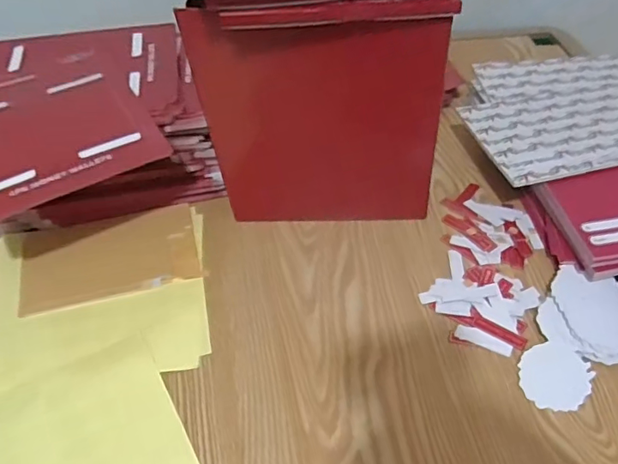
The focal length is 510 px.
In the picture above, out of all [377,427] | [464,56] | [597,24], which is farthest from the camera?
[597,24]

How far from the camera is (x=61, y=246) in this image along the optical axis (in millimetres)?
614

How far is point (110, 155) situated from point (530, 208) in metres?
0.449

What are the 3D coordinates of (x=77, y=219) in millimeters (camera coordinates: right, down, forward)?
(-251, -8, 641)

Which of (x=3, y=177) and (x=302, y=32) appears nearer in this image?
(x=302, y=32)

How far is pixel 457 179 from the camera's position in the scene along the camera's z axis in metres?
0.639

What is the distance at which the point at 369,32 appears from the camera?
46.5 cm

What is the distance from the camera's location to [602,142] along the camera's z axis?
567 mm

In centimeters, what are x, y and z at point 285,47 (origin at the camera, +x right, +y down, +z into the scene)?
(-1.5, -15.7, 48.2)

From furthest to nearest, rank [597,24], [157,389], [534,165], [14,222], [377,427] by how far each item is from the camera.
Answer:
1. [597,24]
2. [14,222]
3. [534,165]
4. [157,389]
5. [377,427]

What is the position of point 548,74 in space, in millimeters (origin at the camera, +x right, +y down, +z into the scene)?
(337, -220, 697)

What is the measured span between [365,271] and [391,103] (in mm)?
173

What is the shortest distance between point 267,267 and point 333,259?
0.071 m

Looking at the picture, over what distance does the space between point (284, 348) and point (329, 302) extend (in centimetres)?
6.8

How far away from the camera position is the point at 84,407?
0.478m

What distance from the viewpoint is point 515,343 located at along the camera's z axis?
1.516 feet

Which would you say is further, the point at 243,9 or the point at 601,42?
the point at 601,42

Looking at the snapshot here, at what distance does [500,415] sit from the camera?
0.418m

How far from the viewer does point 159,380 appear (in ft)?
1.579

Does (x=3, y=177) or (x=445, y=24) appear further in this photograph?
(x=3, y=177)

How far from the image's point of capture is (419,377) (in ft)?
1.498

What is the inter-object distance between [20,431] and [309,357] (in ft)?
0.816

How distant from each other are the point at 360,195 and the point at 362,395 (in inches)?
9.55
